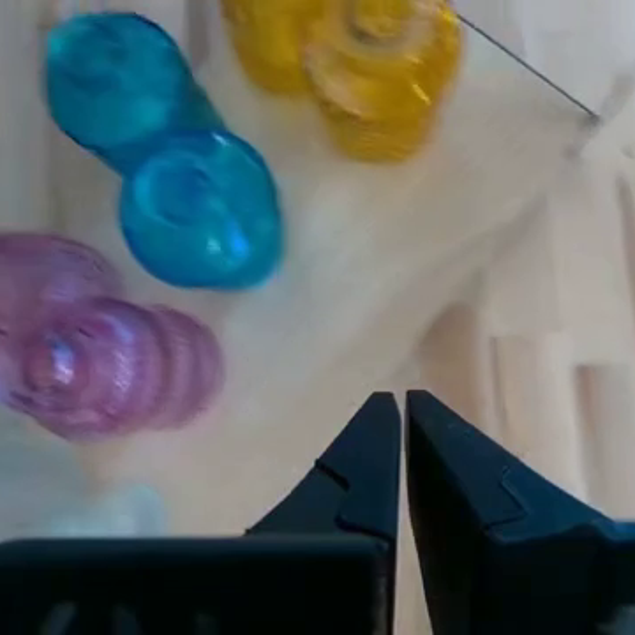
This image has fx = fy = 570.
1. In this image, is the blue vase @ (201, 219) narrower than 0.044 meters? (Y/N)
N
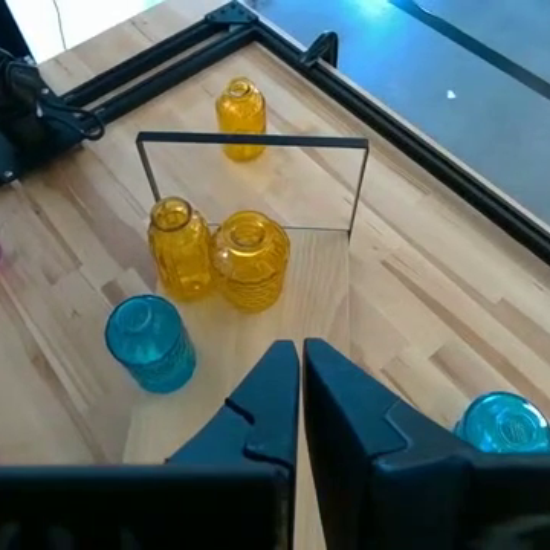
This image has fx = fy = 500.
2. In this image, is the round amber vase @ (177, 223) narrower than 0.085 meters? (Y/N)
Y
